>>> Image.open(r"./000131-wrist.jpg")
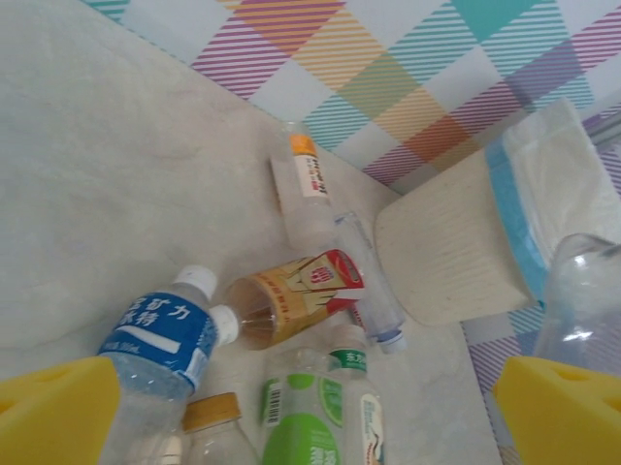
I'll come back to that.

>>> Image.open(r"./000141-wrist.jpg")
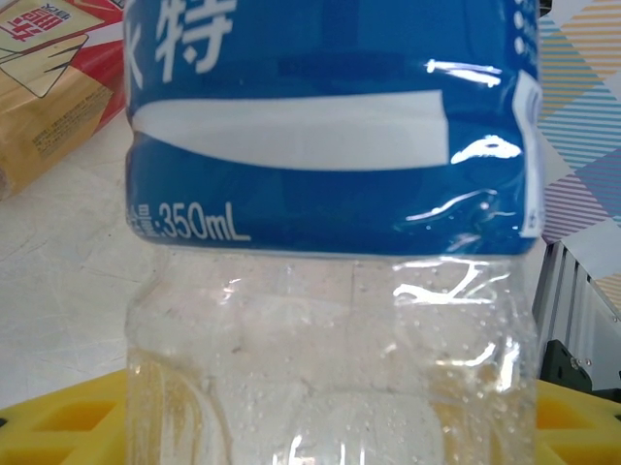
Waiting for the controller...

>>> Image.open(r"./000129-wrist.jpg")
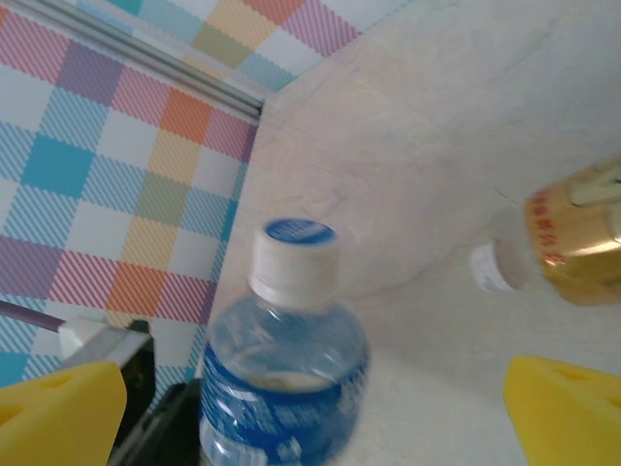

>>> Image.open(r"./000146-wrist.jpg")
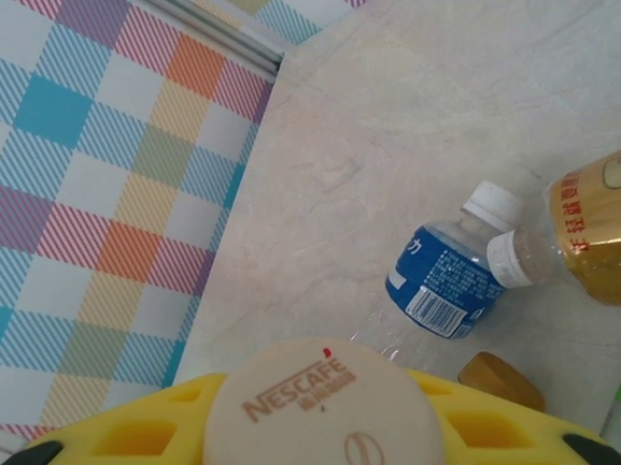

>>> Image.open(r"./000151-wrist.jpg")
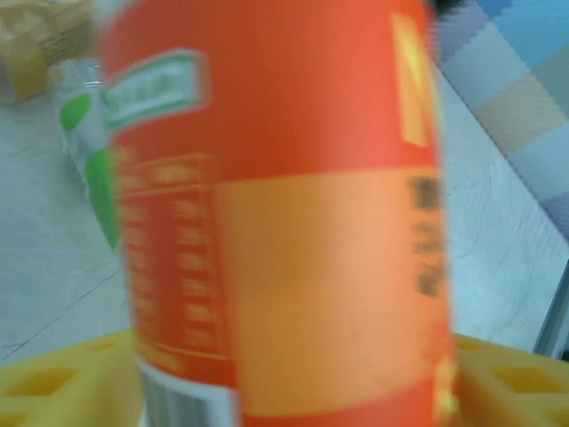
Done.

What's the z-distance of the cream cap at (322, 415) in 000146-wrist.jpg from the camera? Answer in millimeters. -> 62
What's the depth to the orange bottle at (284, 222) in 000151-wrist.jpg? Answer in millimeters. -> 49
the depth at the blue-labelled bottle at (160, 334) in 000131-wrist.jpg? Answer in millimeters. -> 230
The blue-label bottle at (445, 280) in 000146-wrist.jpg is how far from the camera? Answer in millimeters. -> 235
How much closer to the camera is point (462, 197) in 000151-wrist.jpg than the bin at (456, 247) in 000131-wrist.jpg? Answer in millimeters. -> 100
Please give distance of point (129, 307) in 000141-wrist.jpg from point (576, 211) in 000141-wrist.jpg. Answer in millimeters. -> 622
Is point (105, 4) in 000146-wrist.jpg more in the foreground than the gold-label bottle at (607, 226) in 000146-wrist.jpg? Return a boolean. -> false
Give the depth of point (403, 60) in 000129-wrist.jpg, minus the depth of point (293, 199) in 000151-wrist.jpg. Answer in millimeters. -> 369
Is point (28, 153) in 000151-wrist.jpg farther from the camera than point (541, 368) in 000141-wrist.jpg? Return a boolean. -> false
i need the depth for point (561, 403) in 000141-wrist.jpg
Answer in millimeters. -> 66
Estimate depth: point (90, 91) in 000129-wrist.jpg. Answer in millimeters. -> 659
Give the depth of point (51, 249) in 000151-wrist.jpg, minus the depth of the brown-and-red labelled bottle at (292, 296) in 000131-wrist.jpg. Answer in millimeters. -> -137
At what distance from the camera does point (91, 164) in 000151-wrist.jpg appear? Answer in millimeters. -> 170
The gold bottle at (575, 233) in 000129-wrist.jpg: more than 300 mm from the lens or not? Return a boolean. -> false
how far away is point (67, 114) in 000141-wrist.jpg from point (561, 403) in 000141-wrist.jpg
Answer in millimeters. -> 232
